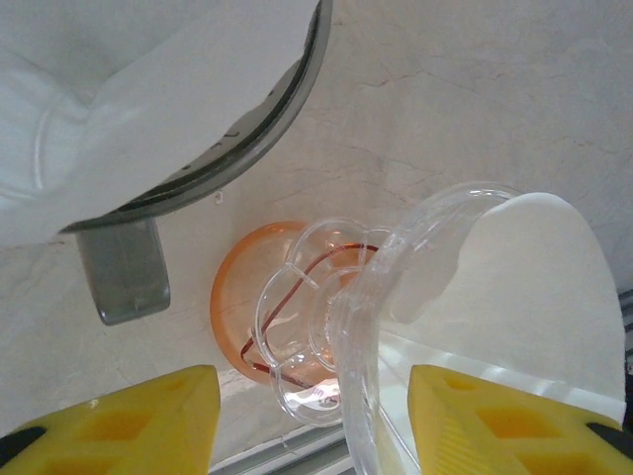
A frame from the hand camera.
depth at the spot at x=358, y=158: 0.29m
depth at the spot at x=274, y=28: 0.06m
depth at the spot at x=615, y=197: 0.46m
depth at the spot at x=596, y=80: 0.44m
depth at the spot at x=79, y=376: 0.21m
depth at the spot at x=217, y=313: 0.24m
